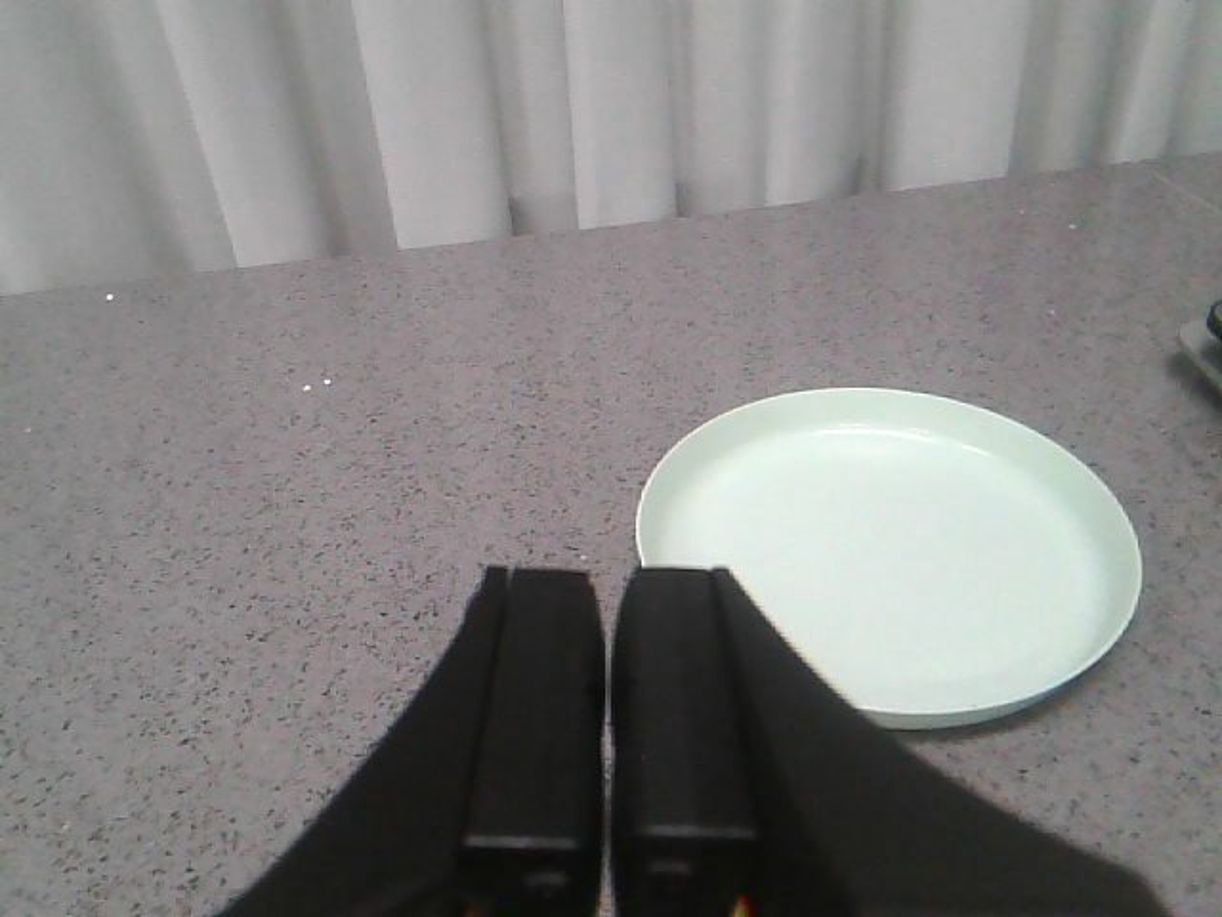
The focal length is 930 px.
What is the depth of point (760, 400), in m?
0.480
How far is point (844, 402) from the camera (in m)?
0.441
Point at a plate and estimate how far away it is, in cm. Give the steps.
Position in the image: (936, 554)
Edge pixels: (722, 417), (1089, 666)
Span in pixels = sqrt((1089 - 722)^2 + (666 - 417)^2) = 443 px
Actual span ≈ 18.2 cm
Distance from the camera = focal length * actual span / span in pixels = 930 * 18.2 / 443 = 38.2 cm
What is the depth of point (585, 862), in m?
0.073
